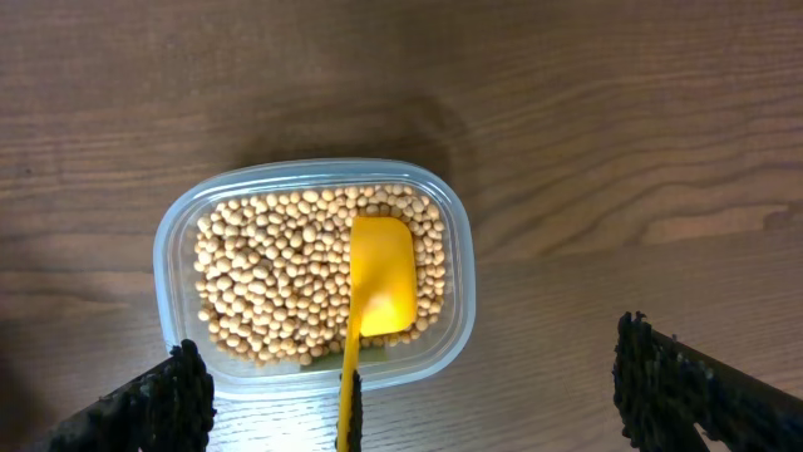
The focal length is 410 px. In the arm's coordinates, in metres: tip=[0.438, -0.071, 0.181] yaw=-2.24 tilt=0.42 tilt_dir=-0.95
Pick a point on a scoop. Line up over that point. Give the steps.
Scoop: at (383, 258)
Where the gripper would land: (370, 287)
Gap right in the image ≈ 0.007 m
Gap up in the image ≈ 0.015 m
Image right, in the arm's axes = (cos(yaw), sin(yaw)) = (cos(-2.24), sin(-2.24)) = (-0.620, -0.784)
Image up, in the arm's axes = (-sin(yaw), cos(yaw)) = (0.784, -0.620)
Move = gap right × image right + gap up × image up = 0.007 × (-0.620, -0.784) + 0.015 × (0.784, -0.620) = (0.007, -0.015) m
Goal = tip + move = (0.438, -0.071) + (0.007, -0.015) = (0.445, -0.086) m
Distance to move = √(0.007² + (-0.015)²) = 0.017 m
Lined up to begin with (within 0.02 m)? 0.017 < 0.02, so yes
